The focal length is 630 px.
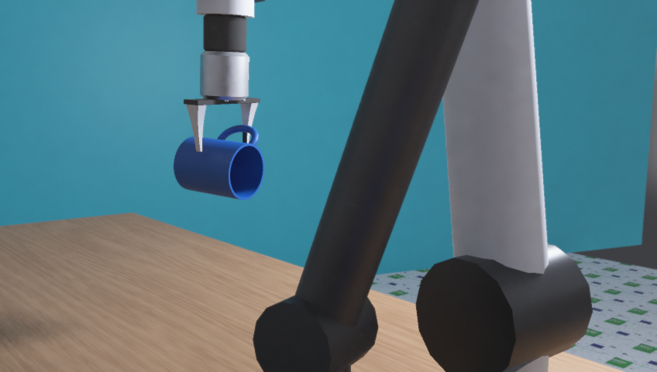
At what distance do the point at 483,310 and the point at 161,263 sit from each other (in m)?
0.826

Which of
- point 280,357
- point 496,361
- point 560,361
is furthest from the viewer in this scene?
point 560,361

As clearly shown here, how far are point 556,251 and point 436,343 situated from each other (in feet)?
0.418

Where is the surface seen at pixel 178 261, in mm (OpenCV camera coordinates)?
(-281, 142, 1188)

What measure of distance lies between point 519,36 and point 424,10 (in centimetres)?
16.7

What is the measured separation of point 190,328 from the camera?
83.3cm

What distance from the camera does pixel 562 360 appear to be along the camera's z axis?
746 mm

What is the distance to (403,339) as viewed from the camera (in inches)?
31.71

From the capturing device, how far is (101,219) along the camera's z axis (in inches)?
63.03

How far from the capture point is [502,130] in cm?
47.8

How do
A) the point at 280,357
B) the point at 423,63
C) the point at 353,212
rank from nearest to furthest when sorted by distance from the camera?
the point at 423,63 < the point at 353,212 < the point at 280,357

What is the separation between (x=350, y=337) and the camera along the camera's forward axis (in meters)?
0.408

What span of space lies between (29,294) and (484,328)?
76.5cm

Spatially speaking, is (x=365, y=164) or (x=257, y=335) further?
(x=257, y=335)

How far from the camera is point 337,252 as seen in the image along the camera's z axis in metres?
0.388

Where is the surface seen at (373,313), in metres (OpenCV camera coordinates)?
(0.031, 0.088, 0.437)

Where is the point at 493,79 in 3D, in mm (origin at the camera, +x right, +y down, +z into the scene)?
(124, -80, 477)

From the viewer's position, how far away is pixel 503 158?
478mm

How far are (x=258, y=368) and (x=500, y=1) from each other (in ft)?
1.528

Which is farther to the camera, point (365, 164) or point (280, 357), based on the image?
point (280, 357)

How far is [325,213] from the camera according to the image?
0.396 m

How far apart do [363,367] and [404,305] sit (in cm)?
23.9

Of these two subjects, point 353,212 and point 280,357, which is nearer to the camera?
point 353,212
